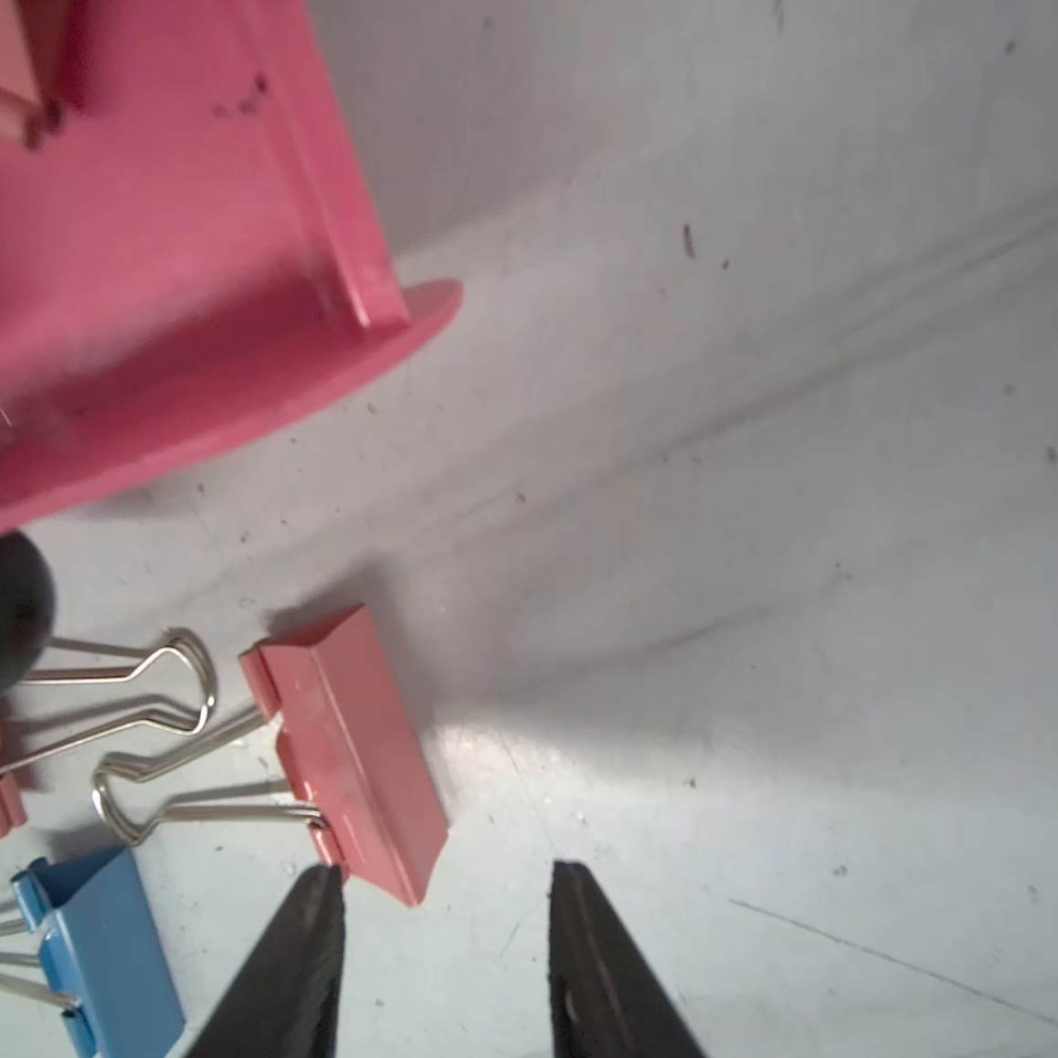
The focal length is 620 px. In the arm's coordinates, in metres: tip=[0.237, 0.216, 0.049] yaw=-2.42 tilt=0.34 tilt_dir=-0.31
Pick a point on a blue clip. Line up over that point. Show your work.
Blue clip: at (105, 965)
Going straight down, the gripper lands at: (481, 780)
Offset right in the picture ≈ -0.084 m
Offset up in the picture ≈ -0.046 m
Picture right, in the arm's axes = (cos(yaw), sin(yaw)) = (cos(-2.42), sin(-2.42)) = (-0.751, -0.661)
Picture up, in the arm's axes = (-sin(yaw), cos(yaw)) = (0.661, -0.751)
Move = offset right · picture right + offset up · picture up = -0.084 · (-0.751, -0.661) + (-0.046) · (0.661, -0.751) = (0.033, 0.090) m
Target = tip + move = (0.237, 0.216) + (0.033, 0.090) = (0.270, 0.306) m
Distance to move = √(0.033² + 0.090²) = 0.096 m
Already lined up (within 0.02 m)? 0.096 ≥ 0.02, so no
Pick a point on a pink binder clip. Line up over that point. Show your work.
Pink binder clip: at (324, 691)
Going straight down, the gripper lands at: (481, 780)
Offset right in the picture ≈ -0.027 m
Offset up in the picture ≈ 0.022 m
Picture right, in the arm's axes = (cos(yaw), sin(yaw)) = (cos(-2.42), sin(-2.42)) = (-0.751, -0.661)
Picture up, in the arm's axes = (-sin(yaw), cos(yaw)) = (0.661, -0.751)
Move = offset right · picture right + offset up · picture up = -0.027 · (-0.751, -0.661) + 0.022 · (0.661, -0.751) = (0.035, 0.001) m
Target = tip + move = (0.237, 0.216) + (0.035, 0.001) = (0.272, 0.217) m
Distance to move = √(0.035² + 0.001²) = 0.035 m
Already lined up (within 0.02 m)? 0.035 ≥ 0.02, so no
